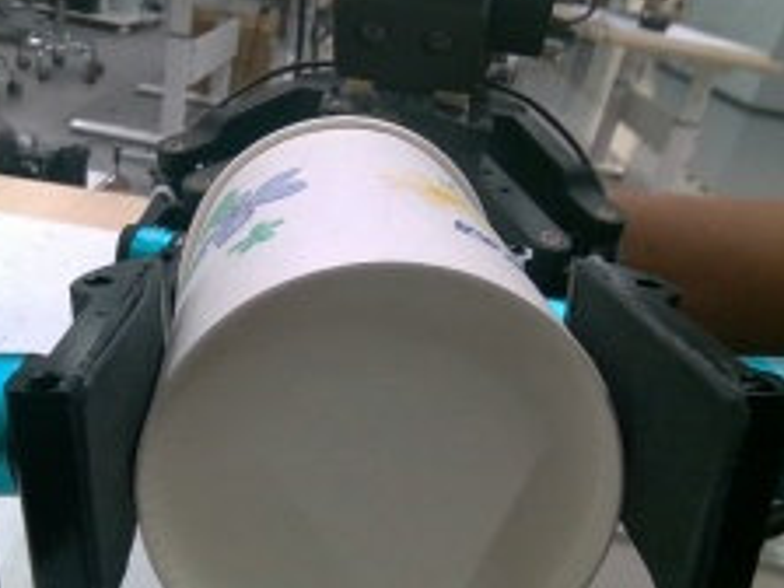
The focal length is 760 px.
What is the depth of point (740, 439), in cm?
7.2
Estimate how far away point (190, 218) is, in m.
0.192
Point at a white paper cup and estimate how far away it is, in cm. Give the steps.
Pixel: (383, 456)
Edge pixels: (151, 562), (537, 295)
Span in pixels = √((537 − 151)² + (562 − 295)²) = 469 px
Actual span ≈ 5.2 cm
Distance = focal length × actual span / span in pixels = 760 × 5.2 / 469 = 8.4 cm
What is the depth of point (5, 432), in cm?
8.0
